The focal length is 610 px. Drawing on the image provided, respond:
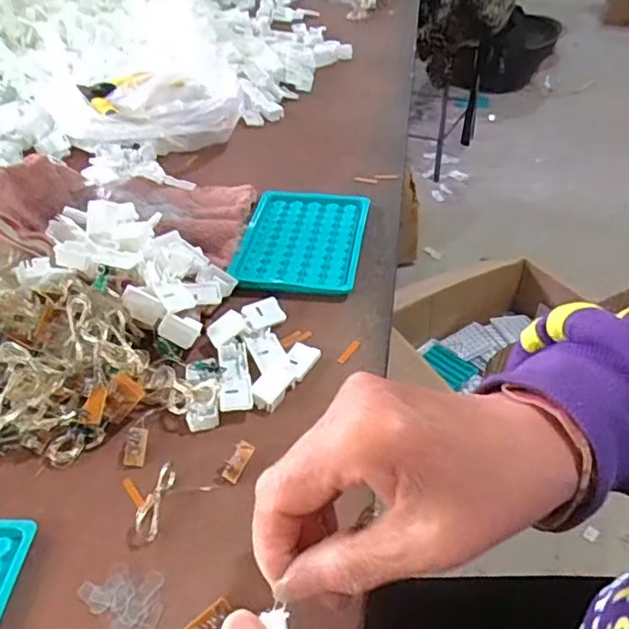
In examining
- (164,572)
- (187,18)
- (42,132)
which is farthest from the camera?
(187,18)

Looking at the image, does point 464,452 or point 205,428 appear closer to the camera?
point 464,452

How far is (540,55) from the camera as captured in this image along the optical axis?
2301 mm

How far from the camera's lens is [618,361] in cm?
25.1

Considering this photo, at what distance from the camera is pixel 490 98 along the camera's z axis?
7.259ft

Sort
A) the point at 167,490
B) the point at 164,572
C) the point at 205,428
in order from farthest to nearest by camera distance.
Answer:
the point at 205,428 → the point at 167,490 → the point at 164,572

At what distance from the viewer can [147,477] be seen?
1.113 feet

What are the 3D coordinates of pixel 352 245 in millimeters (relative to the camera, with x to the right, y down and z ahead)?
(31, -55, 489)

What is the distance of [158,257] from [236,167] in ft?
0.76

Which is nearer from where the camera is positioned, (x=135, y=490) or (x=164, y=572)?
(x=164, y=572)

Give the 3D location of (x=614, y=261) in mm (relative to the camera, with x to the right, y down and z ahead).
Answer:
(867, -153, 1759)

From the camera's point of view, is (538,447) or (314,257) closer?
(538,447)

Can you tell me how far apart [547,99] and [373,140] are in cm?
202.9

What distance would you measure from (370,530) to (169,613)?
0.13m

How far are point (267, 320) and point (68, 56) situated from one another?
0.59m

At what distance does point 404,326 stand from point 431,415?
1131 mm

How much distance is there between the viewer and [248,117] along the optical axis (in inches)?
26.90

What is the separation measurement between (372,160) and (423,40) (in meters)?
1.26

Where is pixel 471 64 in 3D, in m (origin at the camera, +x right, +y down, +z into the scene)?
(0.460, -0.730, 1.778)

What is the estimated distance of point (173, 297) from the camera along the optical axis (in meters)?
0.40

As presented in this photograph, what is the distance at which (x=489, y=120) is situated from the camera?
223.0 cm

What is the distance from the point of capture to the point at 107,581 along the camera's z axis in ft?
0.97

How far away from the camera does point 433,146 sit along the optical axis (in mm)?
1979
